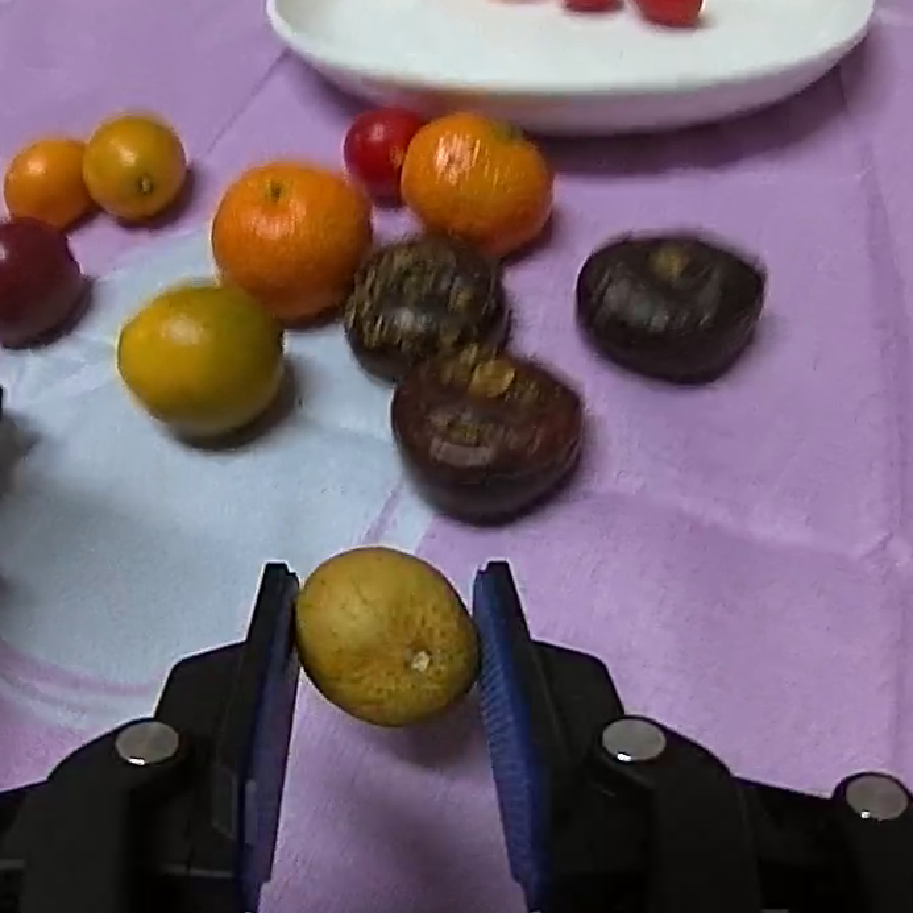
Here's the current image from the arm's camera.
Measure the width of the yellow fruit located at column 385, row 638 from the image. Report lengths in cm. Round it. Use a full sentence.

Width-wise, the yellow fruit located at column 385, row 638 comes in at 2 cm.

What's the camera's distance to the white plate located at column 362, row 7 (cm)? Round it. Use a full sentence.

Seen from the camera, the white plate located at column 362, row 7 lies at a depth of 35 cm.

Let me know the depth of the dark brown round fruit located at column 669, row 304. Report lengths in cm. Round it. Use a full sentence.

The dark brown round fruit located at column 669, row 304 appears at a camera distance of 18 cm.

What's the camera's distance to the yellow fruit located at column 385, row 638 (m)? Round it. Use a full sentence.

The yellow fruit located at column 385, row 638 lies at roughly 0.10 m from the camera.

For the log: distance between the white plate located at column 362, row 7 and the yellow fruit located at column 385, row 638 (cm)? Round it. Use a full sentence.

The distance of the white plate located at column 362, row 7 from the yellow fruit located at column 385, row 638 is about 32 cm.

